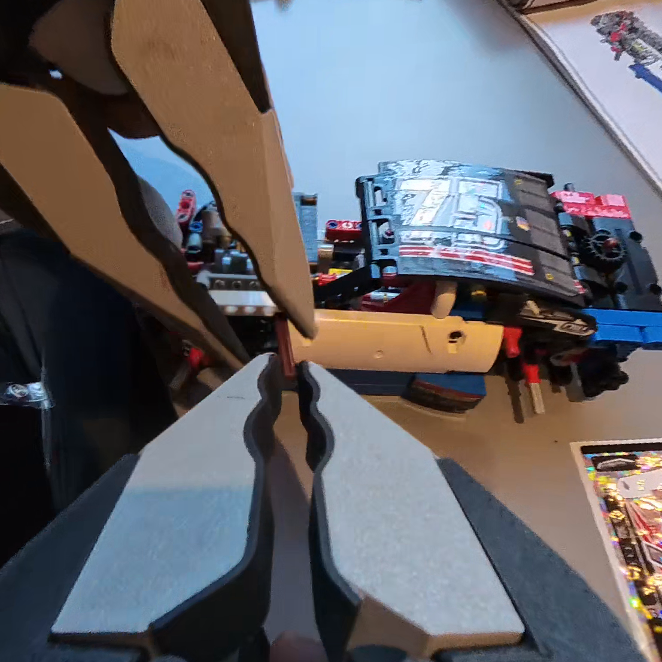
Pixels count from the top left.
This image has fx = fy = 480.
### between point x=455, y=12 and the partly built Lego car located at x=494, y=272 which is further from camera
Point x=455, y=12.

### between point x=541, y=478 and point x=292, y=629 which is further from camera
Point x=541, y=478.

### between point x=434, y=38 and point x=60, y=143 which is further from camera
Point x=434, y=38.

### between point x=82, y=302 and point x=70, y=253 which is further from camera
Point x=82, y=302.

### Find the real distance, not the image one, between point x=455, y=12 and the partly built Lego car located at x=494, y=272. Measure in centimeters.
34.4 centimeters.

